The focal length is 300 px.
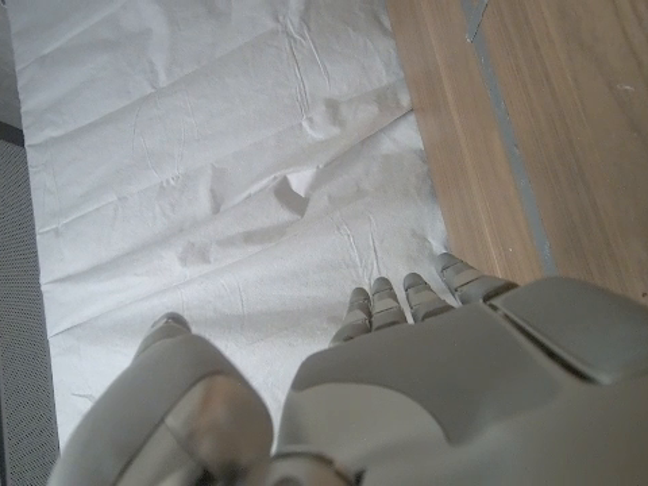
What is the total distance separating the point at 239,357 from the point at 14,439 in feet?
4.006

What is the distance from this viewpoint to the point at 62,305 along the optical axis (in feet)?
2.007

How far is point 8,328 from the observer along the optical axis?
1087 millimetres

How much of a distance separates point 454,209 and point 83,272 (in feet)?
2.427

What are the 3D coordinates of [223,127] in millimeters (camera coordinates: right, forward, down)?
(-205, 606, -214)

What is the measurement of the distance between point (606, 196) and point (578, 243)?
0.128ft

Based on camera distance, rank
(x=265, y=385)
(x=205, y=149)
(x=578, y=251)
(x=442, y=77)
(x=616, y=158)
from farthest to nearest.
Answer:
(x=205, y=149) > (x=265, y=385) > (x=442, y=77) > (x=578, y=251) > (x=616, y=158)

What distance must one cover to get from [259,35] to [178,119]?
0.226 metres

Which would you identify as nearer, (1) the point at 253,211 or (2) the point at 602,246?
(2) the point at 602,246

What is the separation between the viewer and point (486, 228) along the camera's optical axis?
0.338 metres

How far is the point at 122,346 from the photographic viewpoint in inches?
22.80

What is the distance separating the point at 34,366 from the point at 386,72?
1596mm

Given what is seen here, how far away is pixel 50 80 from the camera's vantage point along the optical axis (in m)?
0.707

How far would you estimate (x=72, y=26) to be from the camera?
709mm

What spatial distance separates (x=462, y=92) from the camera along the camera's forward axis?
1.052 feet

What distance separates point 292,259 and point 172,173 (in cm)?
31.6

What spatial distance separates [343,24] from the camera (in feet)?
1.902

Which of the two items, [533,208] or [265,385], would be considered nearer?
[533,208]

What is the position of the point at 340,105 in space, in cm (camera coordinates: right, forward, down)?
(3.0, 57.2, -23.4)

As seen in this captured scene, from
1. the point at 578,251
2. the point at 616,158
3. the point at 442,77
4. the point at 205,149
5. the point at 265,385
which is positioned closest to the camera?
the point at 616,158

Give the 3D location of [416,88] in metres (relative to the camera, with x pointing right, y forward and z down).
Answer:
(0.142, 0.486, -0.220)

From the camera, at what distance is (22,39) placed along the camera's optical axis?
0.734m

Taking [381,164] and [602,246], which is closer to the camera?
[602,246]
